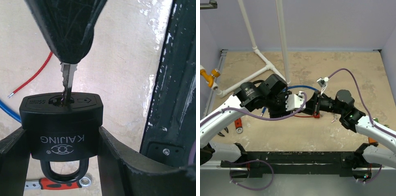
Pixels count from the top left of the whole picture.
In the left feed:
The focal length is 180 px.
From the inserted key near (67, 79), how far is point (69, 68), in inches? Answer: 0.4 inches
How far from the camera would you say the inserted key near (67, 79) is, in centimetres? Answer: 11.0 centimetres
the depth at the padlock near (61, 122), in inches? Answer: 4.4 inches
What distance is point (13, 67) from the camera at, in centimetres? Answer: 35.2 centimetres
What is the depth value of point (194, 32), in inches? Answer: 12.7 inches
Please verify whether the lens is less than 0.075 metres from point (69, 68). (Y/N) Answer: N
